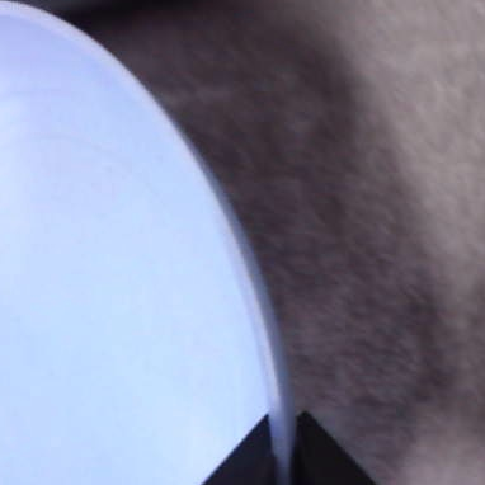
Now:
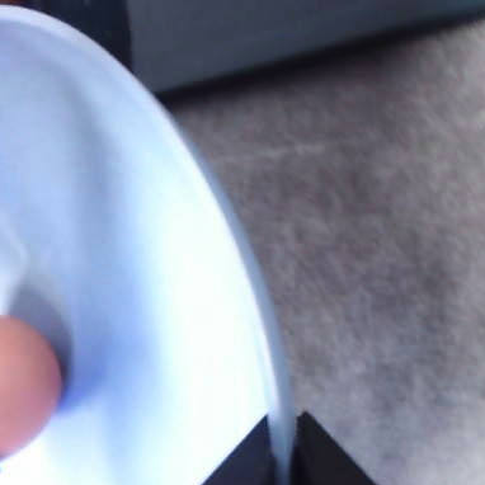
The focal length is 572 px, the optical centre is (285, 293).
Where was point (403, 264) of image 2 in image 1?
[323, 239]
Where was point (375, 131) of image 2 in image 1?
[290, 77]
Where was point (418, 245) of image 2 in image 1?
[341, 216]
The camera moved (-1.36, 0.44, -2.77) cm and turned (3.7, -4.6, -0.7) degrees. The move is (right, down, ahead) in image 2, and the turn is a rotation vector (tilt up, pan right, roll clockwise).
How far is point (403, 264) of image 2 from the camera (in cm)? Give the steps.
Same point in image 1: (323, 239)
Lens distortion: small
Corrected for the turn = (323, 239) rotated by (-3.7, 4.6, 0.7) degrees = (370, 277)
Disparity in x = 370 − 403 = -33 px
Pixels from centre = 370 − 285 = 85 px
Depth = (focal length × move right − pixels from centre × move ahead) ÷ disparity = (572 × (-1.36) − 85 × (-2.77)) ÷ (-33) = (-777.92 − (-235.45)) ÷ (-33) = -542.47 ÷ (-33) = 16.4 cm
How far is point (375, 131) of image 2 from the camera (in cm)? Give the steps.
Same point in image 1: (290, 77)
Lens distortion: small
Corrected for the turn = (290, 77) rotated by (-3.7, 4.6, 0.7) degrees = (338, 118)
Disparity in x = 338 − 375 = -37 px
Pixels from centre = 338 − 285 = 53 px
Depth = (focal length × move right − pixels from centre × move ahead) ÷ disparity = (572 × (-1.36) − 53 × (-2.77)) ÷ (-37) = (-777.92 − (-146.81)) ÷ (-37) = -631.11 ÷ (-37) = 17.1 cm
